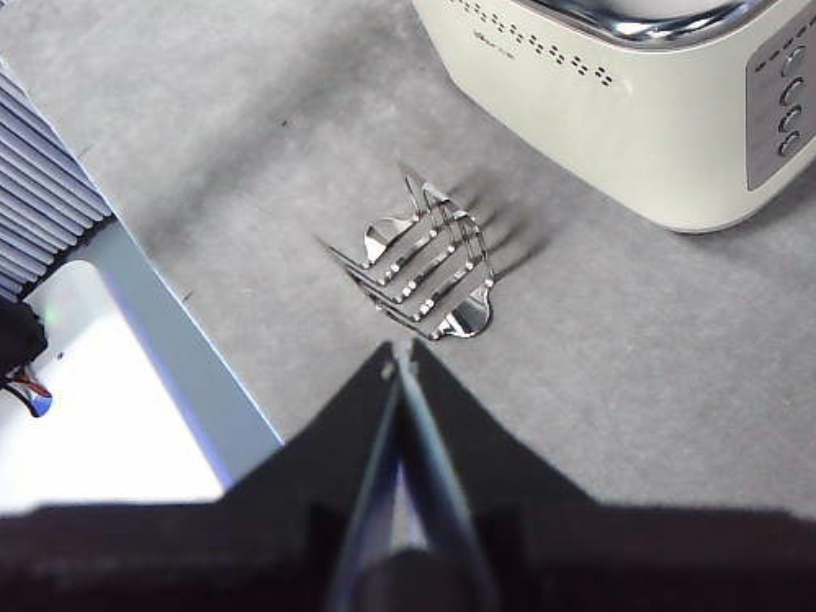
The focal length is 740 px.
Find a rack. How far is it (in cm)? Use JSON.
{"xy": [425, 259], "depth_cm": 48.5}
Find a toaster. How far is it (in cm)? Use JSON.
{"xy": [651, 23], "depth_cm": 28.5}
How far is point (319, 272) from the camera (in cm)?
51.2
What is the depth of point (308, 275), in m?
0.515
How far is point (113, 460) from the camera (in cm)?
49.1
